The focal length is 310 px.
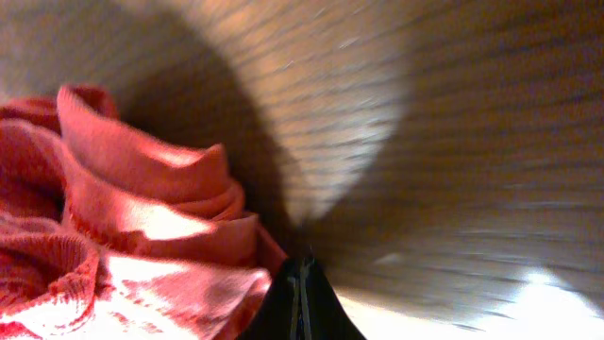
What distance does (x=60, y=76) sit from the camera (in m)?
0.148

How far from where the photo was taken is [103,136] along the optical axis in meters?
0.076

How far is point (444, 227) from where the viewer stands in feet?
0.212

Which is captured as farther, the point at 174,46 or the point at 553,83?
the point at 174,46

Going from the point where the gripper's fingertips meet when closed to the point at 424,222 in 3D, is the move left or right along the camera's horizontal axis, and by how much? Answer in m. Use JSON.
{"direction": "right", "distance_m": 0.028}

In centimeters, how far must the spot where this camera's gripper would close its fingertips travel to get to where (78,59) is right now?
12.9

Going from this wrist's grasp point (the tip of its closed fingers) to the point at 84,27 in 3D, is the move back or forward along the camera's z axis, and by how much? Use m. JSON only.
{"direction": "forward", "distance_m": 0.021}

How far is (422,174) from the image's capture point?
0.063m

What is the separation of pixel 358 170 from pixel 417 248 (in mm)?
23

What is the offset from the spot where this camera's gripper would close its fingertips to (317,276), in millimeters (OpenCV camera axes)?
(5, -8, -17)

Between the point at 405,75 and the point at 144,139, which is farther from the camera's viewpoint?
the point at 144,139

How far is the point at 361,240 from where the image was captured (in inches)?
3.13

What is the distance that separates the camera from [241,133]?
0.089 m

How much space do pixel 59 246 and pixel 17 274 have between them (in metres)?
0.010

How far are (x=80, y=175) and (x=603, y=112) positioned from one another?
10.1cm

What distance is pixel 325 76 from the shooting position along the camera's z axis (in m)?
0.066

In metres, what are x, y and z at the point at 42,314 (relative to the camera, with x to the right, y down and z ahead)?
(-0.055, 0.031, 0.065)

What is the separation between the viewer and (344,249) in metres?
0.085

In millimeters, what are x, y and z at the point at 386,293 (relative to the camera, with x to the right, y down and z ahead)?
(24, 34, 83)

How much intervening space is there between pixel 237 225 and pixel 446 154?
51 mm

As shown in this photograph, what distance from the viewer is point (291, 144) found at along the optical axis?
80mm

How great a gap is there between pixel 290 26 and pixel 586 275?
0.238ft

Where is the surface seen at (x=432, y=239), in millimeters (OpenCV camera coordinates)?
(29, 16, 67)

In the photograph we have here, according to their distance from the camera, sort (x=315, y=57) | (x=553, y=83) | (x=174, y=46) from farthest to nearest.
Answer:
(x=174, y=46) > (x=315, y=57) > (x=553, y=83)

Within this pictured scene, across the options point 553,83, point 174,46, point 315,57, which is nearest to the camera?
point 553,83
